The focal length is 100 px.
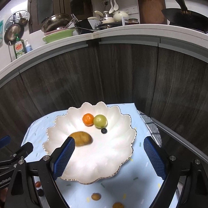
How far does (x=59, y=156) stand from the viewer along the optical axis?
0.238ft

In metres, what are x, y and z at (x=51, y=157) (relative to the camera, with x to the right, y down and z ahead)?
(-0.048, 0.047, 0.070)

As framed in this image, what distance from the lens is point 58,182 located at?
20.4 centimetres

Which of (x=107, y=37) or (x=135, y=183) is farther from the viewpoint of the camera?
(x=107, y=37)

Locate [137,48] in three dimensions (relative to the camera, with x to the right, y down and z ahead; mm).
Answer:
(124, -212, 313)

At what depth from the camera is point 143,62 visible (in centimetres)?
32.8

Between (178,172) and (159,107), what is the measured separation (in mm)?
362

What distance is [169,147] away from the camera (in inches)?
14.86

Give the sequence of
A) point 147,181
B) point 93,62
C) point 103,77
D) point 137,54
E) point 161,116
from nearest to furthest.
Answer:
point 147,181 < point 137,54 < point 161,116 < point 93,62 < point 103,77

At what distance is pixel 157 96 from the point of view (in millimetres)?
346

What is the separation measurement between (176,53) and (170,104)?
0.605ft

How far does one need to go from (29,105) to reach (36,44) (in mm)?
660

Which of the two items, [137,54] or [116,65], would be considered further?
[116,65]

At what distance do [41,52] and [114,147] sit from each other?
50.9 centimetres

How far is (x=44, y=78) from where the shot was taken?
0.433 metres

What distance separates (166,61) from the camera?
0.249 m

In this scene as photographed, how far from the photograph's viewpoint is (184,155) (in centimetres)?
30.0
